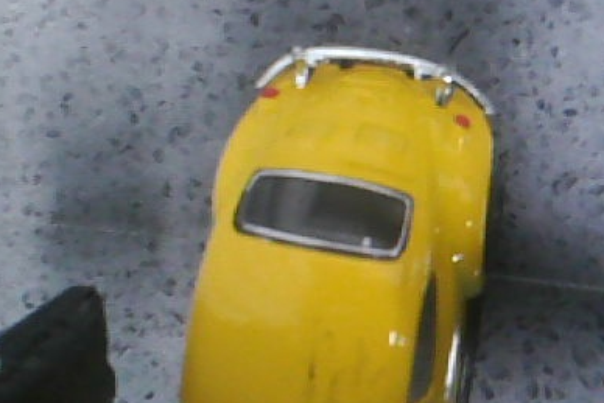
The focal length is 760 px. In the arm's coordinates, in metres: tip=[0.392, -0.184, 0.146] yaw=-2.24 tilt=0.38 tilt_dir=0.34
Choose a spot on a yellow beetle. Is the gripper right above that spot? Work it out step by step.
Yellow beetle: pixel (333, 344)
Spot straight below the gripper: (362, 375)
Gap right in the image: about 0.001 m
Gap up in the image: about 0.011 m
Image right, in the arm's axes = (cos(yaw), sin(yaw)) = (cos(-2.24), sin(-2.24)) = (-0.620, -0.784)
Image up, in the arm's axes = (-sin(yaw), cos(yaw)) = (0.784, -0.620)
Move = gap right * image right + gap up * image up = 0.001 * (-0.620, -0.784) + 0.011 * (0.784, -0.620) = (0.008, -0.008) m
New position = tip + move = (0.392, -0.184) + (0.008, -0.008) = (0.400, -0.192) m
Distance to move = sqrt(0.008^2 + (-0.008)^2) = 0.011 m
Lined up (within 0.02 m)? 0.011 < 0.02, so yes
